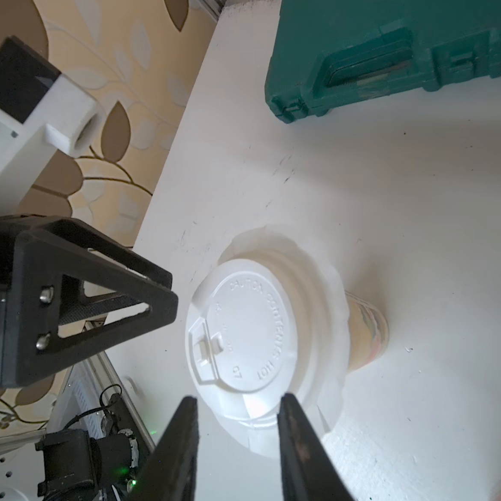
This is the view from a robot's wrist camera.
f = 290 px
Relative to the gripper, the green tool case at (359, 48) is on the right.
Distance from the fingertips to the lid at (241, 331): 84 mm.
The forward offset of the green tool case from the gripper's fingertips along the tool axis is 299 mm.
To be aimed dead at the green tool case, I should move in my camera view up.
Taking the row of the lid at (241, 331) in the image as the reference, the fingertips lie below it.
